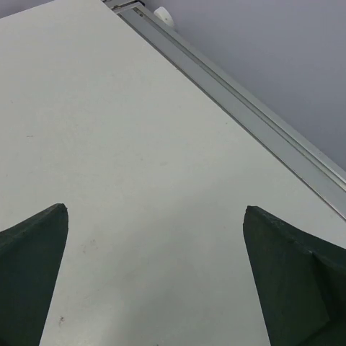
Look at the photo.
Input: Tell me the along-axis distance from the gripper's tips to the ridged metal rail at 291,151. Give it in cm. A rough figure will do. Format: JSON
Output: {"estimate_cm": 13}
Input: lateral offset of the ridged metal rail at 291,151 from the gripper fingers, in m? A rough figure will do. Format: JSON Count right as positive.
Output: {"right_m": 0.13}
